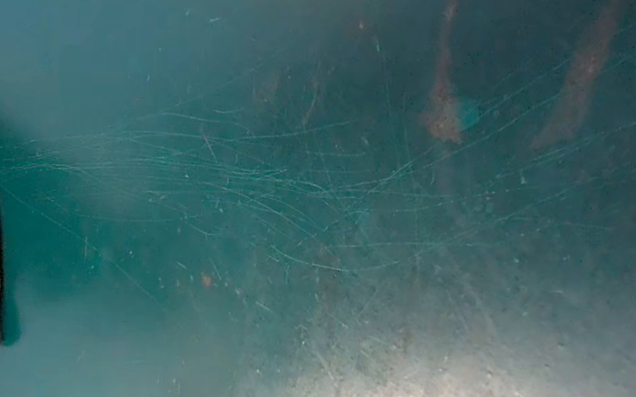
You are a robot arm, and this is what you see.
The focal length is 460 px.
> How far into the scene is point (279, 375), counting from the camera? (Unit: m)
0.212
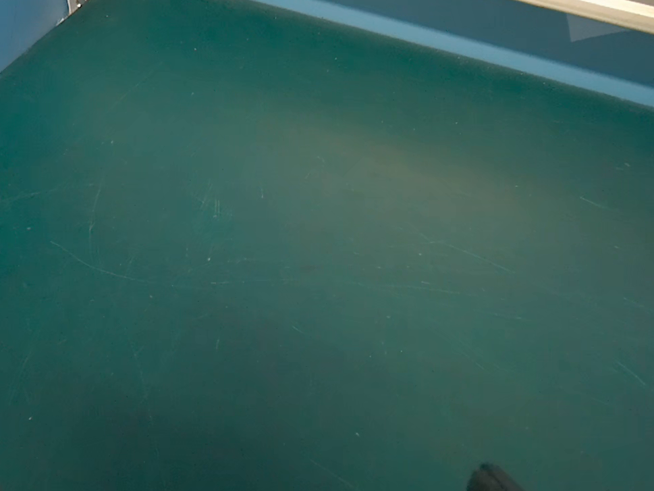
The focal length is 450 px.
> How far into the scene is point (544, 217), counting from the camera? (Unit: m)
0.296
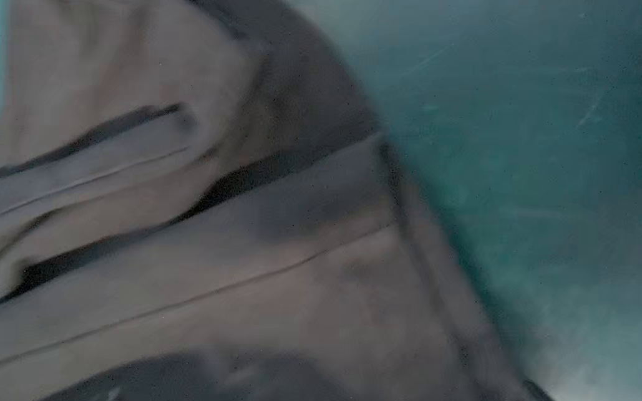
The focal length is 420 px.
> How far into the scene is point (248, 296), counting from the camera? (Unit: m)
0.142
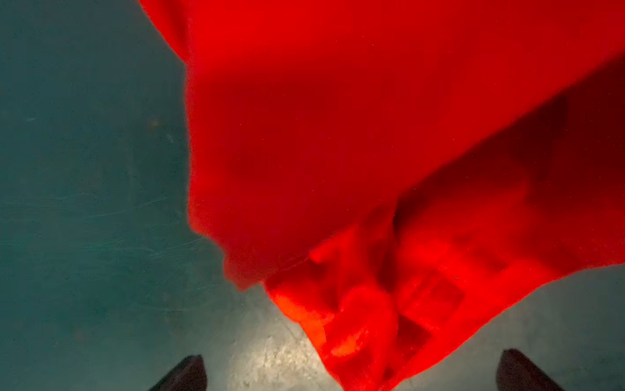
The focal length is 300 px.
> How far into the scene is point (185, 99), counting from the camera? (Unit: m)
0.160
